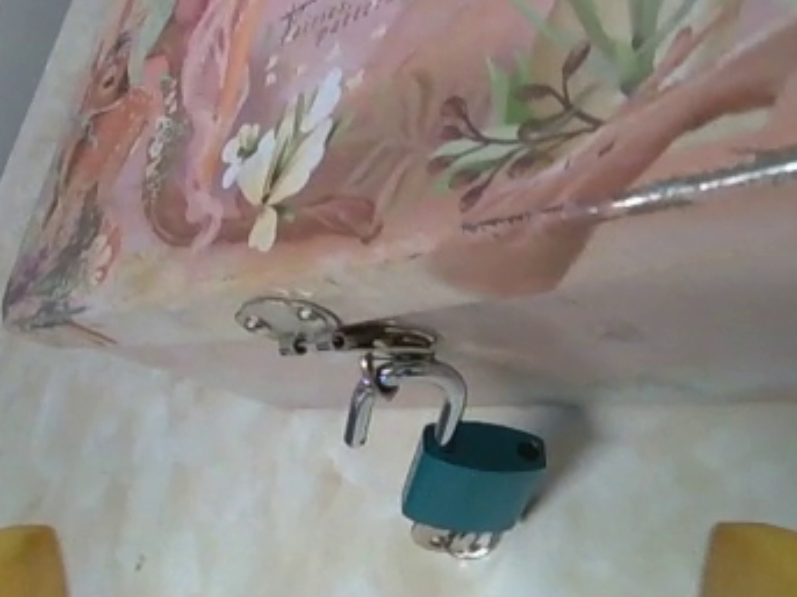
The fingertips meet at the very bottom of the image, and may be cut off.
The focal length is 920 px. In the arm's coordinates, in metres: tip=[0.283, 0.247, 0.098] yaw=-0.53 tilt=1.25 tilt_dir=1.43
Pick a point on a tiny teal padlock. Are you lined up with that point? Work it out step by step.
Tiny teal padlock: at (472, 472)
Spot straight below the gripper: (428, 580)
Error right in the image ~ -0.046 m, after correcting for the viewing angle (in raw pixels, the point is right of the landing spot)
Error up in the image ~ 0.039 m
Image right, in the arm's axes = (cos(yaw), sin(yaw)) = (cos(-0.53), sin(-0.53)) = (0.863, -0.506)
Image up, in the arm's axes = (-sin(yaw), cos(yaw)) = (0.506, 0.863)
Move = error right * image right + error up * image up = -0.046 * (0.863, -0.506) + 0.039 * (0.506, 0.863) = (-0.020, 0.057) m
New position = tip + move = (0.283, 0.247) + (-0.020, 0.057) = (0.263, 0.304) m
Distance to move = sqrt((-0.020)**2 + 0.057**2) = 0.060 m
Lined up (within 0.02 m)? 0.060 >= 0.02, so no
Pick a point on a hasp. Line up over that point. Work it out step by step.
Hasp: at (298, 324)
Spot straight below the gripper: (428, 580)
Error right in the image ~ -0.037 m
Error up in the image ~ 0.050 m
Image right, in the arm's axes = (cos(yaw), sin(yaw)) = (cos(-0.53), sin(-0.53)) = (0.863, -0.506)
Image up, in the arm's axes = (-sin(yaw), cos(yaw)) = (0.506, 0.863)
Move = error right * image right + error up * image up = -0.037 * (0.863, -0.506) + 0.050 * (0.506, 0.863) = (-0.007, 0.062) m
New position = tip + move = (0.283, 0.247) + (-0.007, 0.062) = (0.276, 0.309) m
Distance to move = sqrt((-0.007)**2 + 0.062**2) = 0.062 m
Lined up already (within 0.02 m)? 0.062 >= 0.02, so no
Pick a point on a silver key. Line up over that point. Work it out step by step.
Silver key: at (454, 537)
Spot straight below the gripper: (428, 580)
Error right in the image ~ -0.070 m, after correcting for the viewing angle (in raw pixels, the point is right of the landing spot)
Error up in the image ~ 0.036 m
Image right, in the arm's axes = (cos(yaw), sin(yaw)) = (cos(-0.53), sin(-0.53)) = (0.863, -0.506)
Image up, in the arm's axes = (-sin(yaw), cos(yaw)) = (0.506, 0.863)
Move = error right * image right + error up * image up = -0.070 * (0.863, -0.506) + 0.036 * (0.506, 0.863) = (-0.042, 0.066) m
New position = tip + move = (0.283, 0.247) + (-0.042, 0.066) = (0.241, 0.313) m
Distance to move = sqrt((-0.042)**2 + 0.066**2) = 0.078 m
Lined up already (within 0.02 m)? 0.078 >= 0.02, so no
